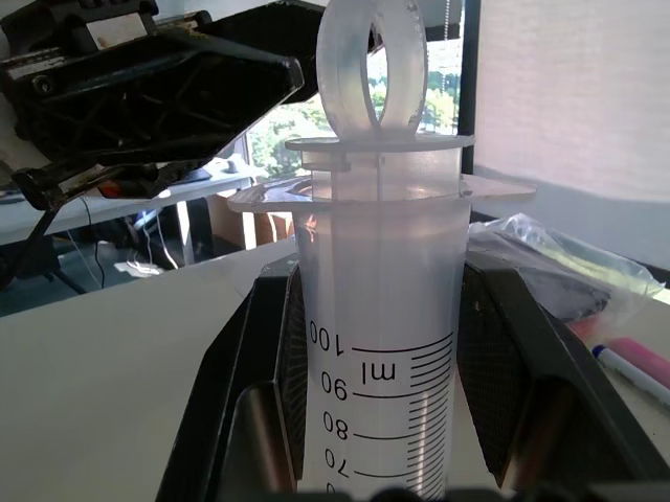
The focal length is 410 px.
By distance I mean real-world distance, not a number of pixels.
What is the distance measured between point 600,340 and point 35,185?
0.507 meters

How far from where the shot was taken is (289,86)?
3.21 inches

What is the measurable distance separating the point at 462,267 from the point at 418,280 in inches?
0.48

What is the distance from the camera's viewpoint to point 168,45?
0.095m

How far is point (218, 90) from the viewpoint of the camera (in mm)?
94

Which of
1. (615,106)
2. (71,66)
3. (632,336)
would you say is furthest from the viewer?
(615,106)

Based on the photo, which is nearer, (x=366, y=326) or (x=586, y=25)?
(x=366, y=326)

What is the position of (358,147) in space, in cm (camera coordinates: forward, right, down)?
(7.3, 0.5, -1.8)

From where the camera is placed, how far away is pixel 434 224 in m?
0.075

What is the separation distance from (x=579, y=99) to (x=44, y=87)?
2.666 feet

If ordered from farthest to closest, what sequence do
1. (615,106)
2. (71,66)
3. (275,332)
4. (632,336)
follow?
(615,106) → (632,336) → (71,66) → (275,332)

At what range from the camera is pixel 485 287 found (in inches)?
2.99

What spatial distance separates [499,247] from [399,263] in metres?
0.488

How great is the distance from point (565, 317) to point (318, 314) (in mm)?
398

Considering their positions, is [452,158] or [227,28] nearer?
[452,158]

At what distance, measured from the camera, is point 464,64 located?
0.904 metres

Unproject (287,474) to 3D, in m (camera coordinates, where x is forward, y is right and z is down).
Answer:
(0.067, -0.007, 0.036)

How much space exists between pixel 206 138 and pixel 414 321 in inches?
2.56

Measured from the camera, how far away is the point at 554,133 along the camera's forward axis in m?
0.764

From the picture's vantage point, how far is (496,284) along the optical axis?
2.98 inches

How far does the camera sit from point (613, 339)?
41.4cm

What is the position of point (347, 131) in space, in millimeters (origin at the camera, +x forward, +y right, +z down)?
(77, 3, -22)

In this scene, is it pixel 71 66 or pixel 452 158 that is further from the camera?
pixel 71 66
